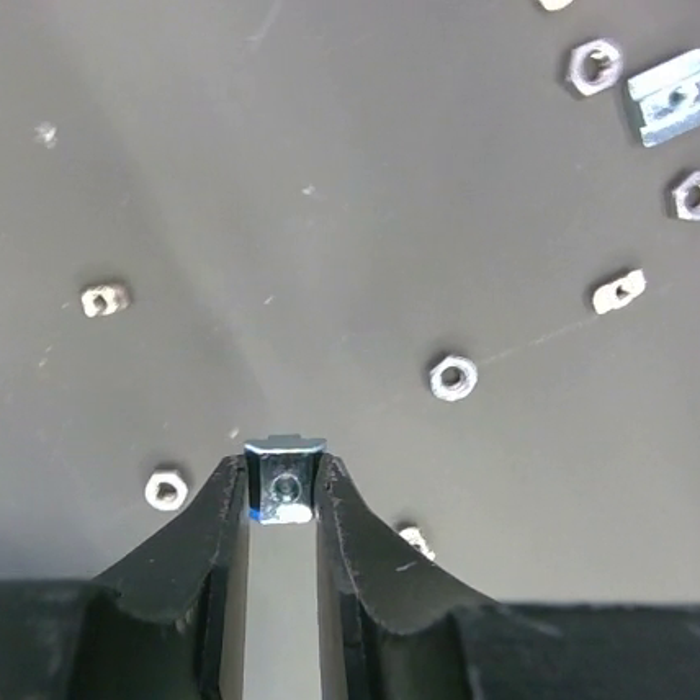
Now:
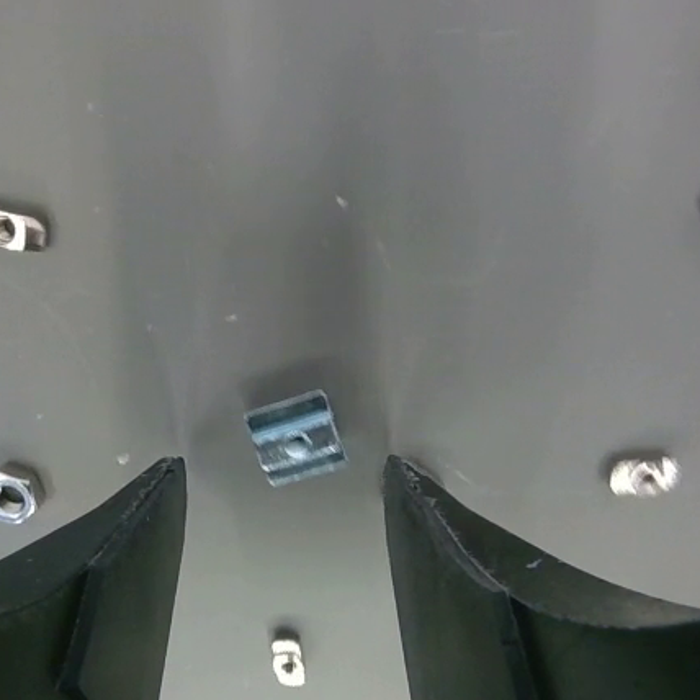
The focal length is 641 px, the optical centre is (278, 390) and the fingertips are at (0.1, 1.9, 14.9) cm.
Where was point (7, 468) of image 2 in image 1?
[158, 470]
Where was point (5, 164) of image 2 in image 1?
[86, 259]
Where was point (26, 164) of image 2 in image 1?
[98, 255]
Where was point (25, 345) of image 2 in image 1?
[140, 376]
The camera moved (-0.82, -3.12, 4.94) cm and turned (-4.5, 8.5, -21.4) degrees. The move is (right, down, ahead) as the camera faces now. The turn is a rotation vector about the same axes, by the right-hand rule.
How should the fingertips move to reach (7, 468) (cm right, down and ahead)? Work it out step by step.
In image 1: (158, 470)
Lens distortion: small
With the camera's turn undone = (158, 470) rotated by (4.5, -8.5, 21.4) degrees = (46, 354)
Shift in y = 354 - 468 = -114 px
Pixels from centre = 354 - 390 = -36 px
Depth = (focal length * move down - pixels from centre * move ahead) / shift = (641 * (-3.12) - (-36) * 4.94) / (-114) = (-1999.92 - (-177.84)) / (-114) = -1822.08 / (-114) = 16.0 cm
Right of the camera = (x - centre x) * depth / focal length = (7 - 278) * 16.0 / 641 = -6.8 cm
Down from the camera = (y - centre y) * depth / focal length = (468 - 390) * 16.0 / 641 = 1.9 cm
From the fingertips = (right, down, depth) - fingertips = (-6.8, 1.9, 16.0) - (0.1, 1.9, 14.9) = (-6.9, 0.0, 1.1) cm
Is that point where the fingertips would close? no
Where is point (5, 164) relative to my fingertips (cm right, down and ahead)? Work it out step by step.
In image 1: (86, 259)
Lens distortion: small
With the camera's turn undone = (86, 259) rotated by (4.5, -8.5, 21.4) degrees = (50, 114)
Shift in y = 114 - 164 = -50 px
Pixels from centre = 114 - 390 = -276 px
Depth = (focal length * move down - pixels from centre * move ahead) / shift = (641 * (-3.12) - (-276) * 4.94) / (-50) = (-1999.92 - (-1363.44)) / (-50) = -636.48 / (-50) = 12.7 cm
Right of the camera = (x - centre x) * depth / focal length = (5 - 278) * 12.7 / 641 = -5.4 cm
Down from the camera = (y - centre y) * depth / focal length = (164 - 390) * 12.7 / 641 = -4.5 cm
From the fingertips = (right, down, depth) - fingertips = (-5.4, -4.5, 12.7) - (0.1, 1.9, 14.9) = (-5.5, -6.4, -2.2) cm
Is that point where the fingertips would close? no
